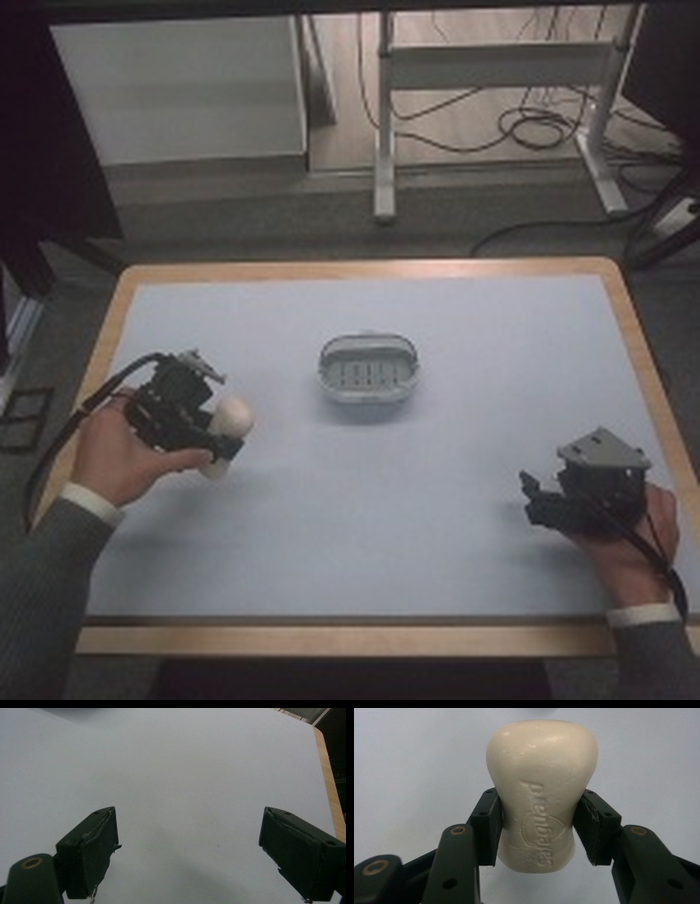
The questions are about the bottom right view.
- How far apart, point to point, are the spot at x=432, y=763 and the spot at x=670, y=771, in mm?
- 268 mm
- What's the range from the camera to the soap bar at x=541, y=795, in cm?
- 8.6 cm
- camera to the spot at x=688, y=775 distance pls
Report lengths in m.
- 0.202 m
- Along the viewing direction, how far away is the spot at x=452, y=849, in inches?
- 2.5 in
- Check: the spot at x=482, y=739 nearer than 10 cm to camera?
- nope
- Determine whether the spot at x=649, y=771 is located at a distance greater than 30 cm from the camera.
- nope
